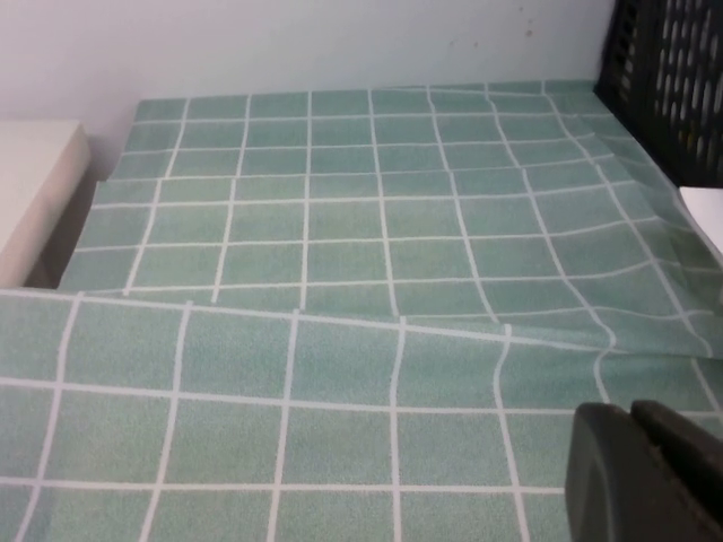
point x=512, y=279 distance to camera: 390 mm
point x=330, y=33 camera distance: 550 mm
which farther point x=610, y=57 or point x=375, y=504: point x=610, y=57
point x=524, y=430 observed depth: 309 mm
point x=2, y=237 z-depth: 416 mm
point x=388, y=500 camera distance: 284 mm
point x=2, y=237 distance from point x=524, y=430: 322 mm
